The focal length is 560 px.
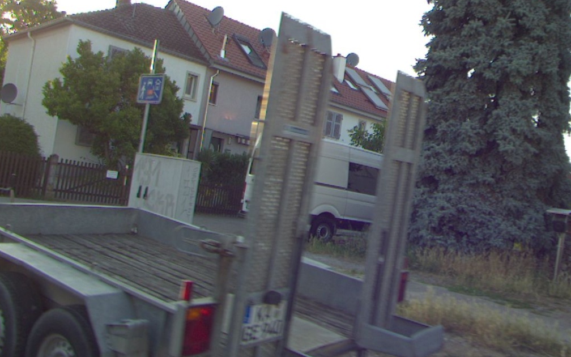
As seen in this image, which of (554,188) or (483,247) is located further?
(554,188)

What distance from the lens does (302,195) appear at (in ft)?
9.96

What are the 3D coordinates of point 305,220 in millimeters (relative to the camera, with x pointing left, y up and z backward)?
(-112, -216, -2979)

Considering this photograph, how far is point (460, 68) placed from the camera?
35.8ft

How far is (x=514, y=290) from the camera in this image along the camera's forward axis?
8493mm

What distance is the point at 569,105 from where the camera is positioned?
37.5ft

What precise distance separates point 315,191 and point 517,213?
8707 mm

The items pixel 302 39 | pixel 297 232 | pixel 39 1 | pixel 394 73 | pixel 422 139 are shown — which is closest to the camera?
pixel 302 39

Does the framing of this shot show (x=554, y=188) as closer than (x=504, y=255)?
No

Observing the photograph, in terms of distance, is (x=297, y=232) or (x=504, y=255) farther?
(x=504, y=255)

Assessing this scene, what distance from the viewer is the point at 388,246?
12.6ft

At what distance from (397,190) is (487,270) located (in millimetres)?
6618

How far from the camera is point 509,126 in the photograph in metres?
10.0

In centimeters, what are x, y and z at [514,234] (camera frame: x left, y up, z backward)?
(-414, -98, -964)

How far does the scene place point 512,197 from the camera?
10.4 m

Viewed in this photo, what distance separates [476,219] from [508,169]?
3.99ft

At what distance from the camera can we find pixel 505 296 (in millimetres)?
8273

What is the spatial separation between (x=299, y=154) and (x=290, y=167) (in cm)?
11

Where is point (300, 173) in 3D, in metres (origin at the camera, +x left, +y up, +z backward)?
(-0.09, 0.02, -2.98)

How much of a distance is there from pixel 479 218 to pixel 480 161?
1.11 meters

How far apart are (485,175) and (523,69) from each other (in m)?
2.05

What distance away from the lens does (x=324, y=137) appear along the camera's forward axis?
3.10 meters

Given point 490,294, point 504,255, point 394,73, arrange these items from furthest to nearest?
point 504,255 → point 490,294 → point 394,73
